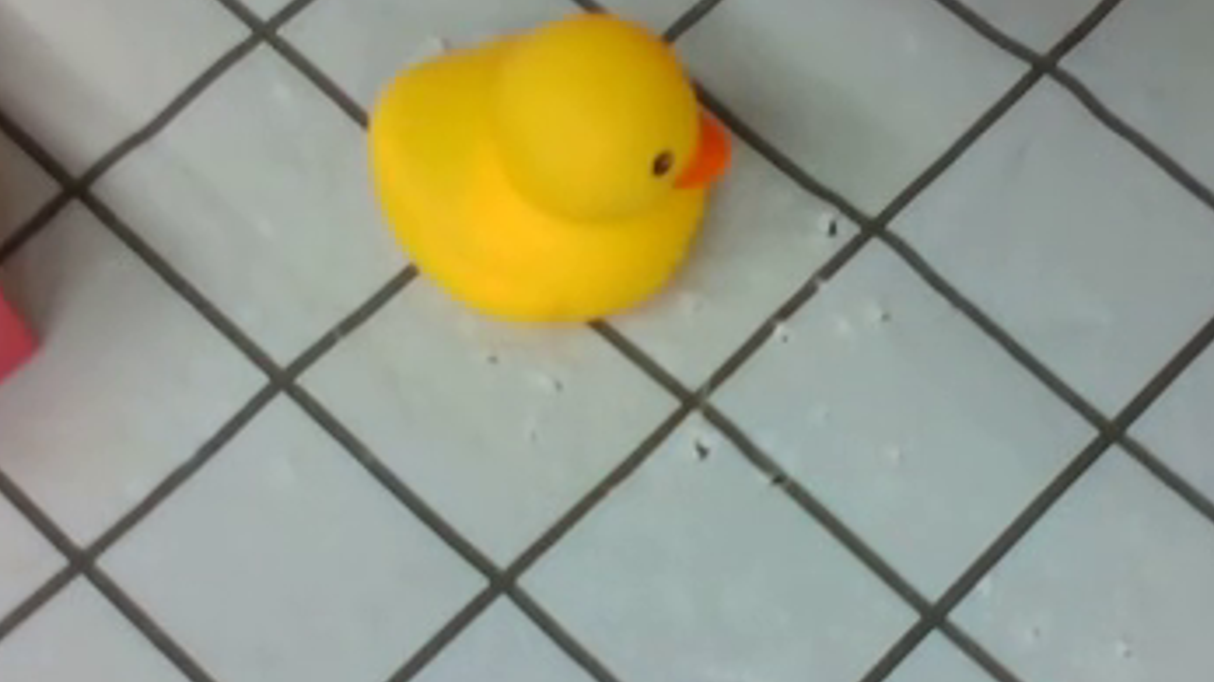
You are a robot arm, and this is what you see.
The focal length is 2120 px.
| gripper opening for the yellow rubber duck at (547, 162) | 5 centimeters. |
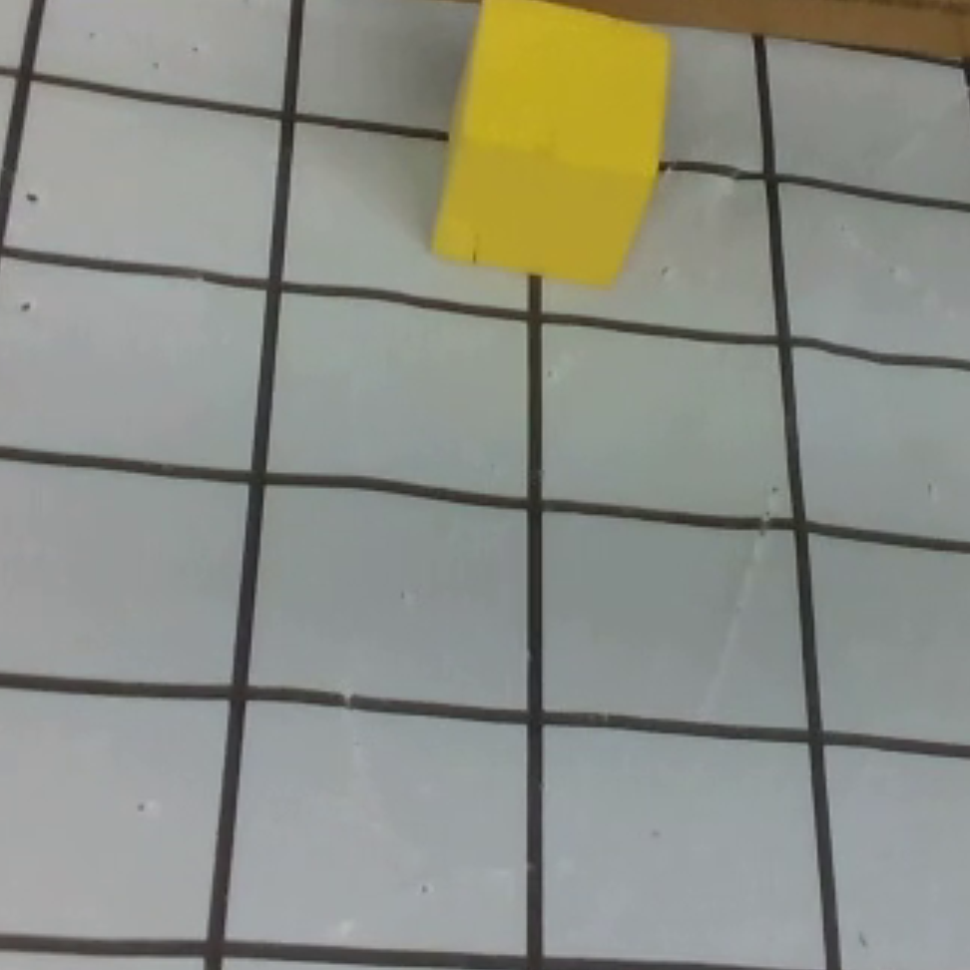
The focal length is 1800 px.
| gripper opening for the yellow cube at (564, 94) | 4 centimeters. |
